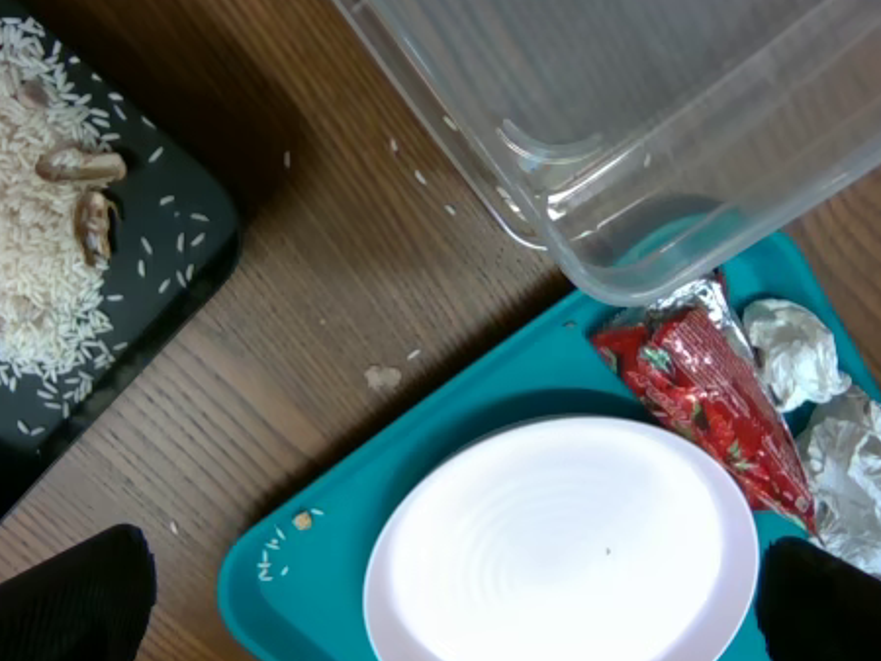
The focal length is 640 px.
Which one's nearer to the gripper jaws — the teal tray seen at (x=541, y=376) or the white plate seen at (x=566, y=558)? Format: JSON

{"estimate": "teal tray"}

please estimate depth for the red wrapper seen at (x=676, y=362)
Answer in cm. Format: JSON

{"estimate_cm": 25.3}

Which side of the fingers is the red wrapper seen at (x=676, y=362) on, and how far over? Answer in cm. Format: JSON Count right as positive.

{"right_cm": 8.7}

